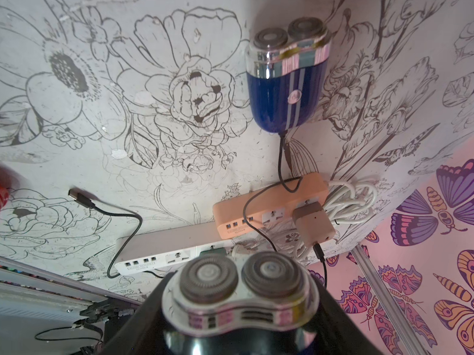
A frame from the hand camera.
- Which is at less depth: the blue shaver or the orange power strip?
- Going with the blue shaver.
- For a 2.3 centimetres opening, is the blue shaver narrow enough? (Y/N)
- N
